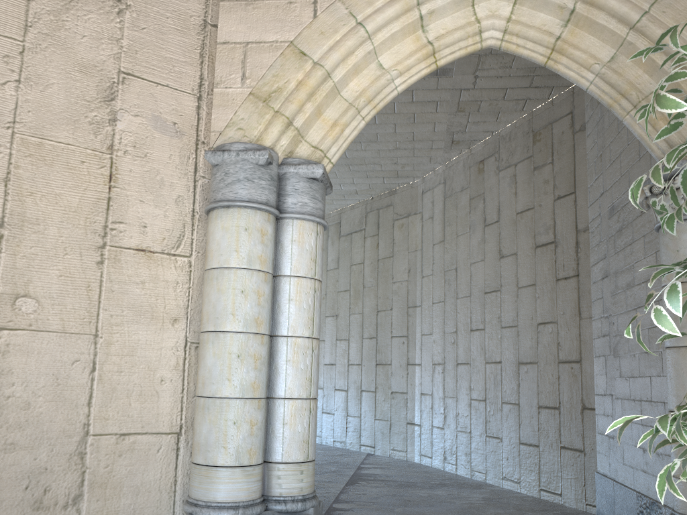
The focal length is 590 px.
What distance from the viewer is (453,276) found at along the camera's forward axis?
20.8ft

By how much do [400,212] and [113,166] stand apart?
553 cm

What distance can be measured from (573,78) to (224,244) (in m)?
1.56

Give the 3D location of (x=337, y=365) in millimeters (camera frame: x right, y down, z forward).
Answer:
(-79, 1106, 8215)

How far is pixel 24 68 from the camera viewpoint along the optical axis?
2.08 metres

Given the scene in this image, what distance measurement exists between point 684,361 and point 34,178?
238cm

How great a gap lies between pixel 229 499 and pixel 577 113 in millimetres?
4166

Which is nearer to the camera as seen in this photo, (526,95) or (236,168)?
(236,168)

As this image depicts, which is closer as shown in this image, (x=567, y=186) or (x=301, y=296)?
(x=301, y=296)

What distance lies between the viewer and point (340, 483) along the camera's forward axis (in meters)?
5.23

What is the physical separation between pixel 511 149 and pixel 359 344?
337 cm

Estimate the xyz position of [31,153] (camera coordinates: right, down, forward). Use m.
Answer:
(-1.08, -0.46, 2.06)

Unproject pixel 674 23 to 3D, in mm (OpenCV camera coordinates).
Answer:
(1207, -956, 2167)

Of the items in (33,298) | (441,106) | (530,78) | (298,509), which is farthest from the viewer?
(441,106)

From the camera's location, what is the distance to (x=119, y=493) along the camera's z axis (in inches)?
82.8

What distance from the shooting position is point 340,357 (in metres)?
8.18

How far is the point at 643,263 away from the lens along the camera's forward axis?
3484mm

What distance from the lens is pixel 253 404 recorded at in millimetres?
2117

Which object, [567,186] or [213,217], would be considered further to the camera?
[567,186]

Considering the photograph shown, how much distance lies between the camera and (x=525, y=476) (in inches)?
197

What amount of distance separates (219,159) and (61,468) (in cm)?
122

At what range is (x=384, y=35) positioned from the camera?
7.77 feet

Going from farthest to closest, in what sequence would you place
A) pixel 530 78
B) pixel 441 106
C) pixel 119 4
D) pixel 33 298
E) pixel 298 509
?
pixel 441 106 → pixel 530 78 → pixel 119 4 → pixel 298 509 → pixel 33 298
